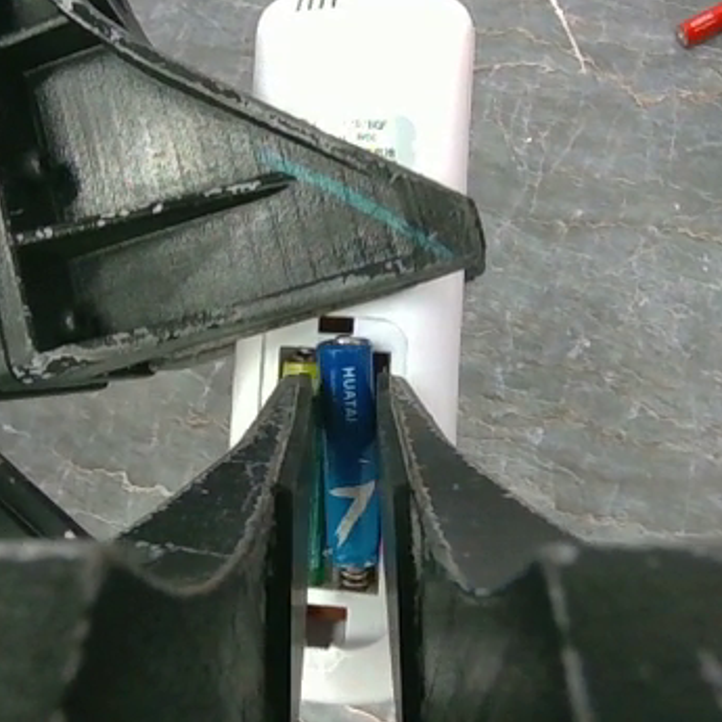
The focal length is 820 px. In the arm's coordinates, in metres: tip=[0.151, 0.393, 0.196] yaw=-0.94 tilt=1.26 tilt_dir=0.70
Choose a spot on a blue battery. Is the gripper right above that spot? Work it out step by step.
Blue battery: at (350, 450)
Where the gripper would land: (341, 396)
Offset right in the picture ≈ 0.002 m
Offset up in the picture ≈ -0.010 m
Picture right, in the arm's axes = (cos(yaw), sin(yaw)) = (cos(-0.94), sin(-0.94)) = (0.590, -0.808)
Picture up, in the arm's axes = (-sin(yaw), cos(yaw)) = (0.808, 0.590)
Move = offset right · picture right + offset up · picture up = 0.002 · (0.590, -0.808) + (-0.010) · (0.808, 0.590) = (-0.007, -0.008) m
New position = tip + move = (0.151, 0.393) + (-0.007, -0.008) = (0.144, 0.385) m
Distance to move = √((-0.007)² + (-0.008)²) = 0.011 m
Lined up (within 0.02 m)? 0.011 < 0.02, so yes
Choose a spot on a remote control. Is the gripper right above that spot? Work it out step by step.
Remote control: at (369, 84)
Where the gripper would land: (341, 396)
Offset right in the picture ≈ 0.009 m
Offset up in the picture ≈ 0.057 m
Picture right, in the arm's axes = (cos(yaw), sin(yaw)) = (cos(-0.94), sin(-0.94)) = (0.590, -0.808)
Picture up, in the arm's axes = (-sin(yaw), cos(yaw)) = (0.808, 0.590)
Move = offset right · picture right + offset up · picture up = 0.009 · (0.590, -0.808) + 0.057 · (0.808, 0.590) = (0.051, 0.026) m
New position = tip + move = (0.151, 0.393) + (0.051, 0.026) = (0.202, 0.419) m
Distance to move = √(0.051² + 0.026²) = 0.057 m
Lined up (within 0.02 m)? 0.057 ≥ 0.02, so no
